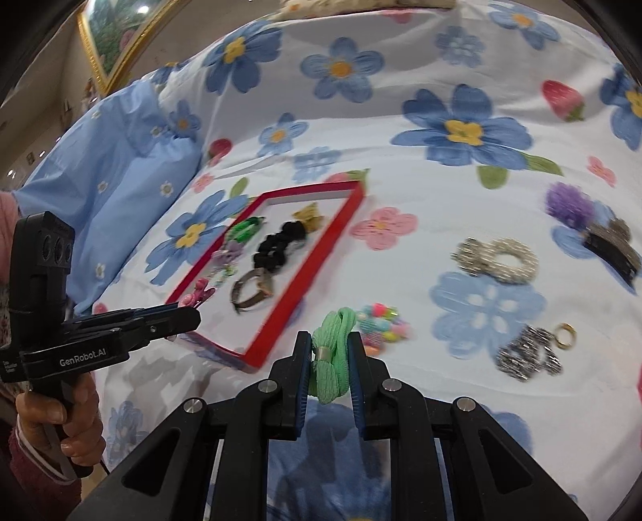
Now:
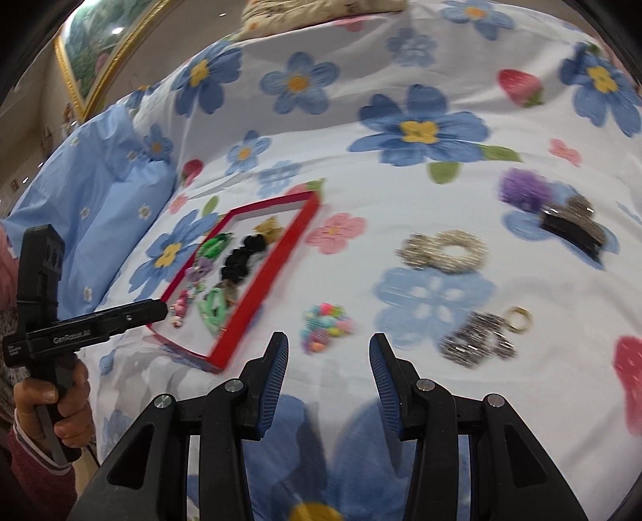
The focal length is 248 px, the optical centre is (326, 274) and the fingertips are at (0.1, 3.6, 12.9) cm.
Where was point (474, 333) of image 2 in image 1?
[526, 346]
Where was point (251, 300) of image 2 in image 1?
[292, 293]
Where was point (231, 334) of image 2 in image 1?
[269, 329]
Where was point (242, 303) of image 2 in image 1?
[283, 295]
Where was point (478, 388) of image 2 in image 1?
[529, 401]
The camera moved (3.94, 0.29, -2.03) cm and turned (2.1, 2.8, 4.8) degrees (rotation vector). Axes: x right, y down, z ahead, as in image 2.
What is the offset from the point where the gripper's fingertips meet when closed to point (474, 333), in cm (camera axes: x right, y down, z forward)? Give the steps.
Match in image 1: (526, 346)
Lens distortion: too large to triangulate
Depth by eye ≈ 17.1 cm
Right of the camera ≈ 12.0 cm
Down from the camera ≈ 4.7 cm
Offset = (right, down, depth) − fingertips = (12.0, 4.7, 17.1) − (0.1, 3.6, 12.9) = (11.9, 1.1, 4.2) cm
If I closed now, would that point be between the fingertips? no
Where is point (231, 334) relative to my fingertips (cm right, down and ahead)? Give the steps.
Match in image 1: (269, 329)
Lens distortion: too large to triangulate
Depth by eye ≈ 23.5 cm
Right of the camera ≈ -9.7 cm
Down from the camera ≈ 6.0 cm
Offset = (right, down, depth) − fingertips = (-9.7, 6.0, 23.5) − (0.1, 3.6, 12.9) = (-9.8, 2.4, 10.6) cm
If I closed now, would that point be between the fingertips? no
